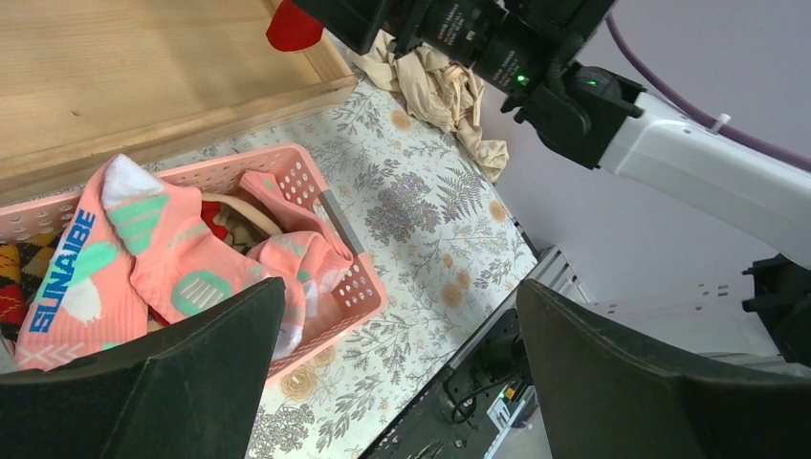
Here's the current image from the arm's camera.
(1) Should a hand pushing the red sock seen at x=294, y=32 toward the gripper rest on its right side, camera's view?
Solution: no
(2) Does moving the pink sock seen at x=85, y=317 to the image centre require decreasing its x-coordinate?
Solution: no
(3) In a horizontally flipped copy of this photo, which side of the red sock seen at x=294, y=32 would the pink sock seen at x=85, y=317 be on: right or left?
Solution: right
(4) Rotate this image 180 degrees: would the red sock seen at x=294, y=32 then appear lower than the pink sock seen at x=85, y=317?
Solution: yes
